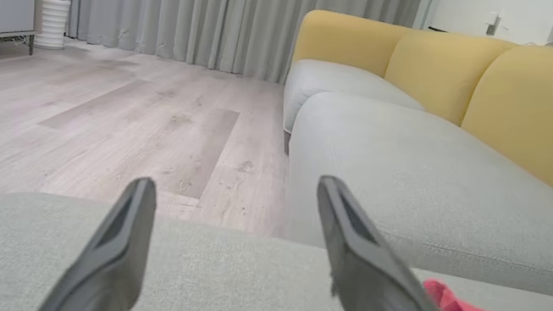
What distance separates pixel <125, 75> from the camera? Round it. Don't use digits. Two hundred sixty-eight centimetres
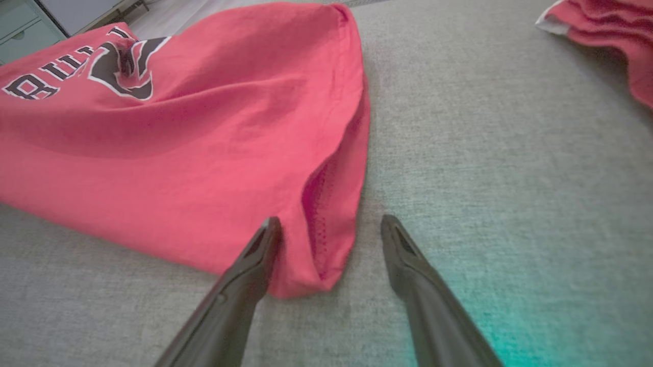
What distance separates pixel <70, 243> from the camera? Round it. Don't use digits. Twelve centimetres
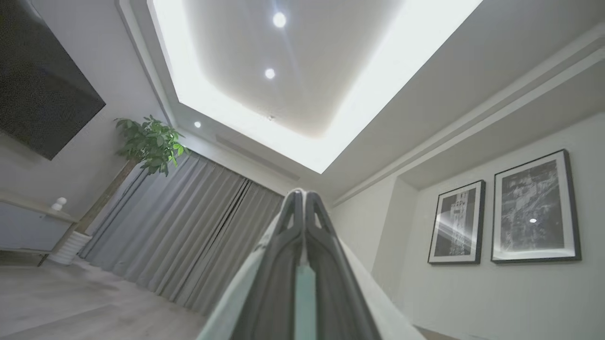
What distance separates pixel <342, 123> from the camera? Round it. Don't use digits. Two hundred forty-seven centimetres
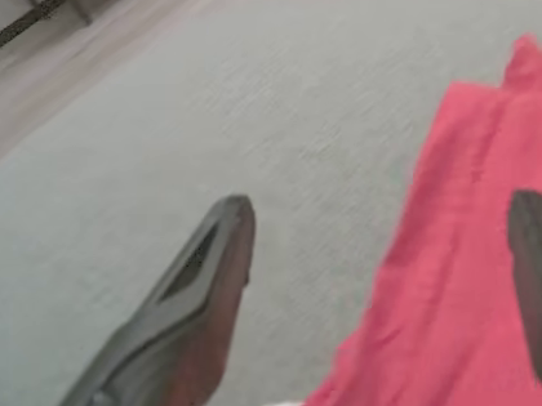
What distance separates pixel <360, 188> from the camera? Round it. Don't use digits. Twenty-five centimetres
